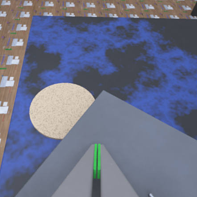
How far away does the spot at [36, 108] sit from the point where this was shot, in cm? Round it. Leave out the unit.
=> 26
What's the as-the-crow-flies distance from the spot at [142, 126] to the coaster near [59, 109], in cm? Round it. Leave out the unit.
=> 13
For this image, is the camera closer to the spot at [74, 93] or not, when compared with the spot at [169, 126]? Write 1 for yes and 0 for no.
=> 0
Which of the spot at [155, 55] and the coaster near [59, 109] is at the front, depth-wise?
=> coaster near [59, 109]
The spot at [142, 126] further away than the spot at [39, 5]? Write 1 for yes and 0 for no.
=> 0
